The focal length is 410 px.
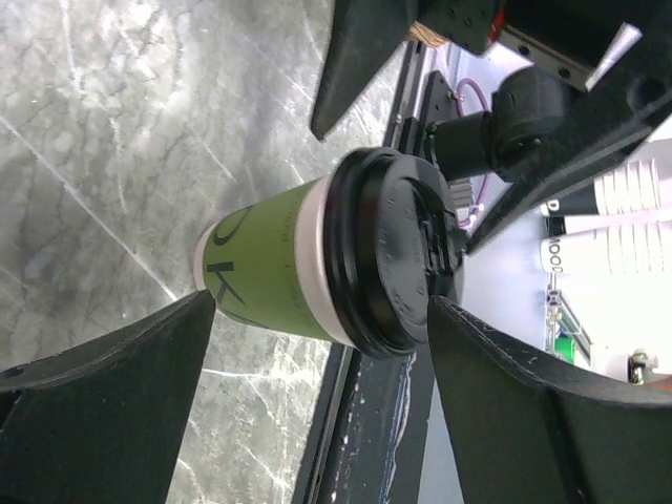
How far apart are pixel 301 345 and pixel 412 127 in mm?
257

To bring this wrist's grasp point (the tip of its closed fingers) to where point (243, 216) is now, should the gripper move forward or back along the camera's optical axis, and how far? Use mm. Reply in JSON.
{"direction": "forward", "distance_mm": 53}

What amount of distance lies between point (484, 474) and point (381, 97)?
35.6 centimetres

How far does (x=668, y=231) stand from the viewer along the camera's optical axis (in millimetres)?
632

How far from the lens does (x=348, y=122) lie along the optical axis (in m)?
0.345

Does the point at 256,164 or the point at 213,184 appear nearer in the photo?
the point at 213,184

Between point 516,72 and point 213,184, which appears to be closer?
point 213,184

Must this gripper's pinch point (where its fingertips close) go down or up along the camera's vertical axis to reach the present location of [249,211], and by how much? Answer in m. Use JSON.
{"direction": "up", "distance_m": 0.039}

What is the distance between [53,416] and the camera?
2.59 inches

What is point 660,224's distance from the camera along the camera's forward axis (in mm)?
643

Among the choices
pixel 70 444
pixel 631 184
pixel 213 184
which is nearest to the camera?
pixel 70 444

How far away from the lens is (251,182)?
262mm

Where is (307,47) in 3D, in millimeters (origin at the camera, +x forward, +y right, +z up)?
(314, -21, 159)

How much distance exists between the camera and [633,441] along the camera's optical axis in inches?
1.97

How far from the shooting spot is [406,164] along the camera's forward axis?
0.166m

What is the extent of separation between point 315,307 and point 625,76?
120 millimetres

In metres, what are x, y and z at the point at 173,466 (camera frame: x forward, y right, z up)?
(0.116, -0.046, -0.060)

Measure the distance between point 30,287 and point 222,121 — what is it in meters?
0.137

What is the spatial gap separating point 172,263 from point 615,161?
0.211m

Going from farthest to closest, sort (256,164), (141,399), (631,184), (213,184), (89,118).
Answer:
(631,184) > (256,164) > (213,184) > (89,118) > (141,399)

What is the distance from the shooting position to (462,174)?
0.422 meters

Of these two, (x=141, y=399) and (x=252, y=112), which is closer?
(x=141, y=399)

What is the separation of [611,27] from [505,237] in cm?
48.9

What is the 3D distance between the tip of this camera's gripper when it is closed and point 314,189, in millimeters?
45

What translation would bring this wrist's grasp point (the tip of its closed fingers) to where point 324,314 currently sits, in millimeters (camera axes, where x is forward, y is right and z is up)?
(1, 2, -4)

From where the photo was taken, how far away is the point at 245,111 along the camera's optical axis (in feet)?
0.863

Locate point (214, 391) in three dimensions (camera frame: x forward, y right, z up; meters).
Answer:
(0.230, -0.067, -0.077)
